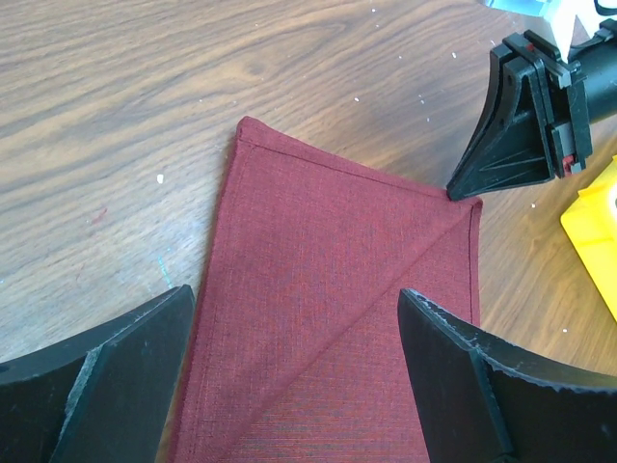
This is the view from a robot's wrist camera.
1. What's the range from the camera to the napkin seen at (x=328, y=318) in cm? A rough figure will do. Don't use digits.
twenty-eight centimetres
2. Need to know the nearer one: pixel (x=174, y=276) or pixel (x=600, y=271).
pixel (x=174, y=276)
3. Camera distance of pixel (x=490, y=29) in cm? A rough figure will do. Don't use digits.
forty-eight centimetres
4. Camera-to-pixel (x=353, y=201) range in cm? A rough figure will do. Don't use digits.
thirty-one centimetres
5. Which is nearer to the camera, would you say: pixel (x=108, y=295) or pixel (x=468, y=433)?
pixel (x=468, y=433)
